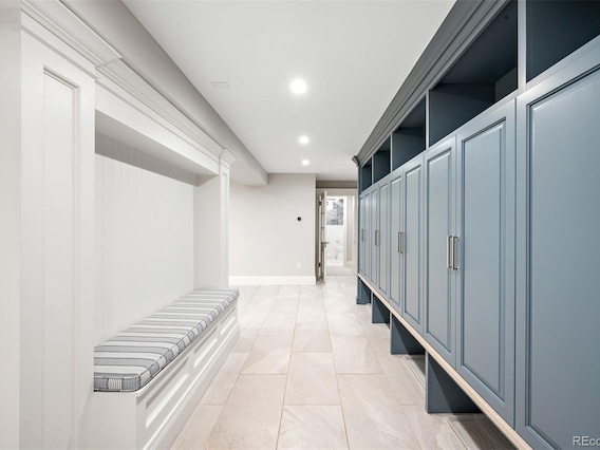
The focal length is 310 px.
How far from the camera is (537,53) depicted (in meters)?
1.11

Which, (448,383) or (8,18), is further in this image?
(448,383)

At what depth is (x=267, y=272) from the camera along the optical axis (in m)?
7.13

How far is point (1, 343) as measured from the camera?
107 centimetres

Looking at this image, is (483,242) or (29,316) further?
(483,242)

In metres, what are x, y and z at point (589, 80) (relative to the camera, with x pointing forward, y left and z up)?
(0.85, -0.79, 0.39)

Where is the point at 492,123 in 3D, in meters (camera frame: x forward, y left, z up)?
(1.29, -0.80, 0.42)

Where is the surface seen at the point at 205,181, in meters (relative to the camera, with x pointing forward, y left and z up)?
(3.51, 1.05, 0.49)

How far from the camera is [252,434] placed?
6.33 feet

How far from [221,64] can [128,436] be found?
7.21 feet

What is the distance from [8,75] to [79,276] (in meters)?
0.77

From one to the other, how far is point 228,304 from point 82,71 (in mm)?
2279

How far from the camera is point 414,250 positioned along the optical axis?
231 cm

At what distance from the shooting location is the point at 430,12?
1574 mm

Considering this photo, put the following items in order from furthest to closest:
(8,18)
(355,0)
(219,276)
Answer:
(219,276) > (355,0) > (8,18)

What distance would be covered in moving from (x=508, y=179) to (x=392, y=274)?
6.10 ft

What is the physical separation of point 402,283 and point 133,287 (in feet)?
6.81

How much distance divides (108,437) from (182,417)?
1.93ft

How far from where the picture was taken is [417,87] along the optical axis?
2194 mm

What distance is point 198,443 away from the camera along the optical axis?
187cm

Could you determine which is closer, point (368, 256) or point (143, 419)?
point (143, 419)

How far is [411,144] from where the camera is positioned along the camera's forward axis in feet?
9.97

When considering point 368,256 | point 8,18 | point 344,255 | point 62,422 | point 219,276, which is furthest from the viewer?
point 344,255
